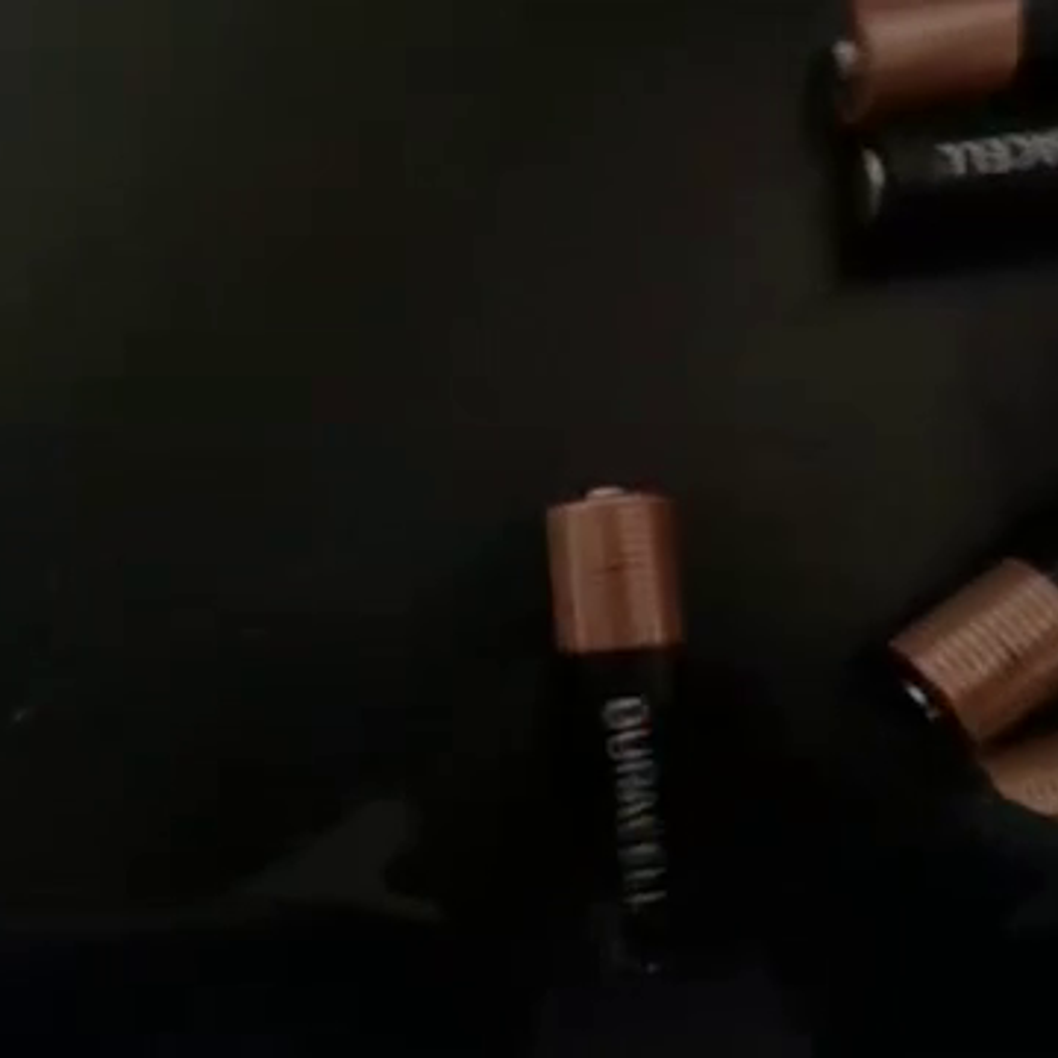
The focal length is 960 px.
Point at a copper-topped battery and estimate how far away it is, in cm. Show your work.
Position in the image: (609, 530)
Endpoints: (606, 488), (621, 652)
Size in pixels = √((621 - 606)² + (652 - 488)²) = 165 px
Actual size ≈ 1.7 cm
Depth = focal length · actual size / size in pixels = 960 · 1.7 / 165 = 9.9 cm
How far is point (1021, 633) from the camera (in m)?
0.099
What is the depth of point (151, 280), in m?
0.116
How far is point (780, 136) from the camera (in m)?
0.114
